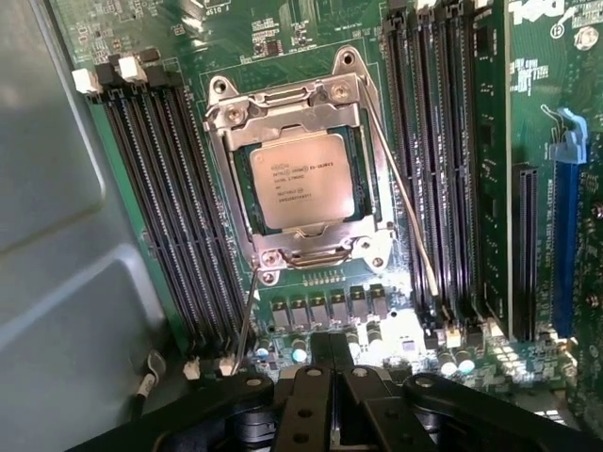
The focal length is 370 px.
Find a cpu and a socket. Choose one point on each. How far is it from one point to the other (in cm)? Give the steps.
Cpu: at (303, 180), depth: about 16.6 cm
Socket: at (240, 184), depth: about 17.5 cm
Offset in the image plane: about 3.0 cm
Depth offset = 17.5 - 16.6 = 0.9 cm
Distance = sqrt(offset in the image plane^2 + depth offset^2) = sqrt(3.0^2 + 0.9^2) = 3.1 cm
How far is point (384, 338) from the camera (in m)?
0.20
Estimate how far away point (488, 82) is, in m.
0.14
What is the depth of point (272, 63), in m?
0.16
